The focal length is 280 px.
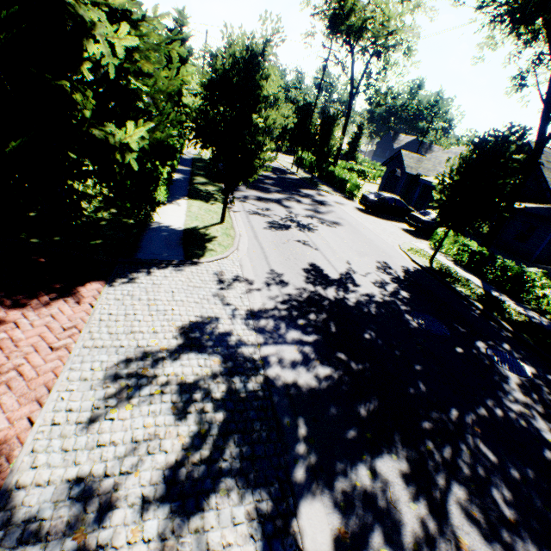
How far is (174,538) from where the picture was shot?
2.94m

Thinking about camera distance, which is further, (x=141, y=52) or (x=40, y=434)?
(x=141, y=52)

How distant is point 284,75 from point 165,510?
63.9m

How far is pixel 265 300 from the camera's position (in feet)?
24.2

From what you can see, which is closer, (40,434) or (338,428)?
(40,434)

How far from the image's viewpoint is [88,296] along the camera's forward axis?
5859mm

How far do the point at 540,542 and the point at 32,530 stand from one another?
635cm

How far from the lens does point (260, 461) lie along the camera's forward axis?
3.84 meters

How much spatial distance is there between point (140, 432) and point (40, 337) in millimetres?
2558

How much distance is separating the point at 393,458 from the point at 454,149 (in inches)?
1473

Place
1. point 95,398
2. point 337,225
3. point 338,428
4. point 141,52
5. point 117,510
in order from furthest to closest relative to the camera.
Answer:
1. point 337,225
2. point 141,52
3. point 338,428
4. point 95,398
5. point 117,510

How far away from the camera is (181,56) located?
30.0 meters

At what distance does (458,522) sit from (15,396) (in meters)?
6.36

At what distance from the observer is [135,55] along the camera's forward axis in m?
6.21

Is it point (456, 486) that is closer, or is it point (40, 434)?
point (40, 434)

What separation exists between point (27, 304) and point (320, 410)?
18.8 ft

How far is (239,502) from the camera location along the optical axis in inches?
132

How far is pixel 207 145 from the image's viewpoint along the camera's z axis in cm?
984

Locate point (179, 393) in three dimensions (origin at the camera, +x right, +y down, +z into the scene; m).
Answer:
(-1.53, 1.89, 4.39)

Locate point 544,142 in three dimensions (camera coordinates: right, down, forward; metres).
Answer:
(12.79, -6.33, 13.10)

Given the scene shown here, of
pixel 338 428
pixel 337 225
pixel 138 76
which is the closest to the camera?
pixel 338 428

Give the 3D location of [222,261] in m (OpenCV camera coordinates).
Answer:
(-1.68, -0.45, 8.72)

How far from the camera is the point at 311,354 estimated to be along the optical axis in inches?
237
